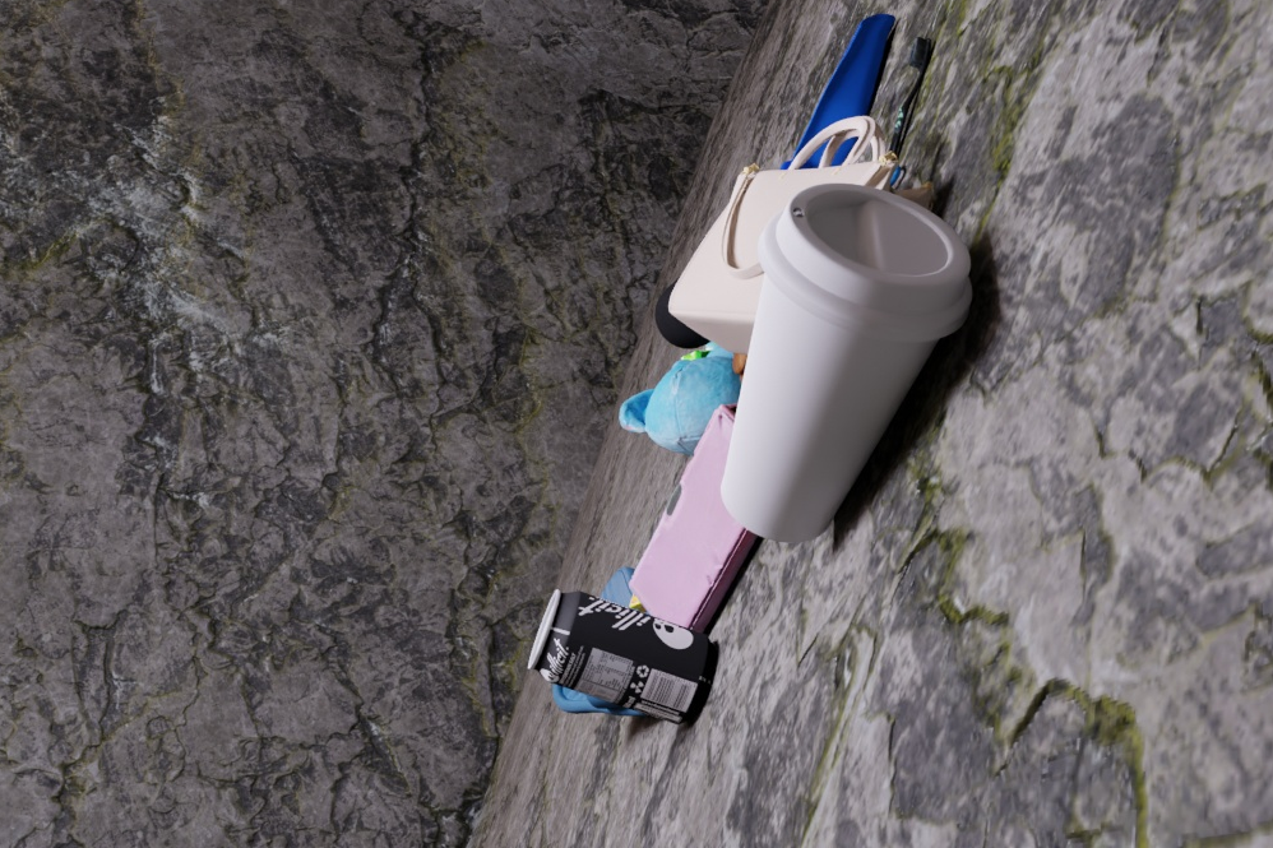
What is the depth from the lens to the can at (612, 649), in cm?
100.4
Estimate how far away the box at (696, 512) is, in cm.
103.9
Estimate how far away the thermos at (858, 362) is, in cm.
74.8
